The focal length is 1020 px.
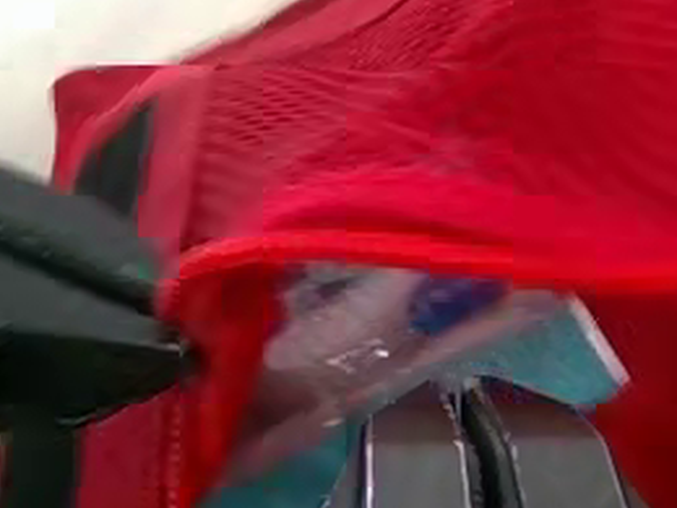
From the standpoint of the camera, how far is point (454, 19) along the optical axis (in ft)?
0.50

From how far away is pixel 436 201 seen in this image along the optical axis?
0.355ft

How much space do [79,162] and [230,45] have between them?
49mm

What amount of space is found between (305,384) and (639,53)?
0.06 metres

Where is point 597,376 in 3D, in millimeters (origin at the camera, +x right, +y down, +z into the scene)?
(28, 13, 110)

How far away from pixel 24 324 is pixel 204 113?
0.225 feet

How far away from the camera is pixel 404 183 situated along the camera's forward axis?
11.0cm

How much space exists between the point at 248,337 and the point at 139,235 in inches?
0.73

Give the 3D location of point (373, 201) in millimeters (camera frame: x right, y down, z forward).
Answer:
(4, -5, 108)

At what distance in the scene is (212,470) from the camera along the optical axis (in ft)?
0.42

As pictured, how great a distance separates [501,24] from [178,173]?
5.8cm

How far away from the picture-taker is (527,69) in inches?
5.43

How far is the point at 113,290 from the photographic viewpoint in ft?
0.40

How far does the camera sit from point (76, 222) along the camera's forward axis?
5.03 inches

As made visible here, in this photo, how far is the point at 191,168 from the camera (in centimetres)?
16.7

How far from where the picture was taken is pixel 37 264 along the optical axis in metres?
0.12

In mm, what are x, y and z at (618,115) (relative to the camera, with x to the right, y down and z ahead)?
(35, -17, 130)
